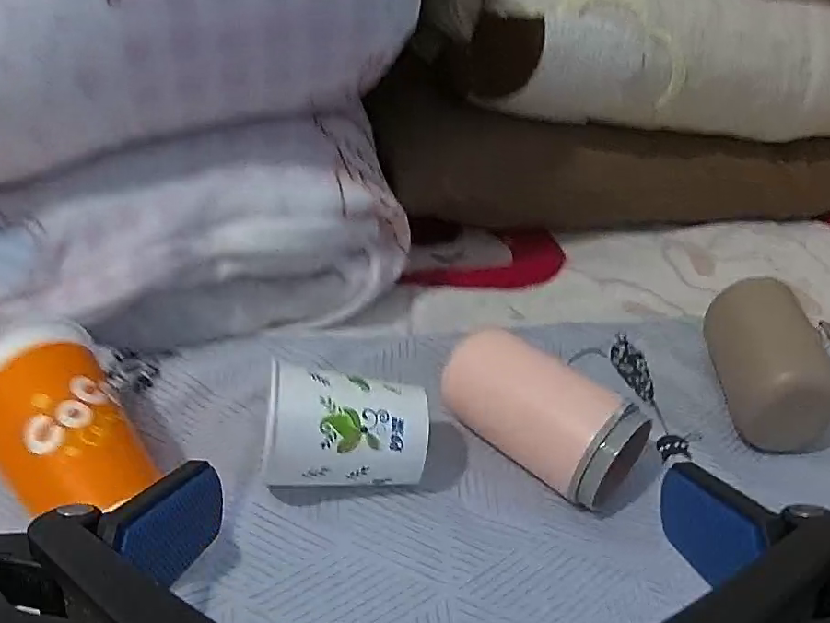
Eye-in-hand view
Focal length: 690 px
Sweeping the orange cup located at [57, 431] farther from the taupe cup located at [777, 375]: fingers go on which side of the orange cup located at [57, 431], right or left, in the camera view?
right
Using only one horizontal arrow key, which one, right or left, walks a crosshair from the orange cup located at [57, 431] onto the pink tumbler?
right
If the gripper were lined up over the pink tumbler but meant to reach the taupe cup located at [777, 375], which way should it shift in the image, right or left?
right
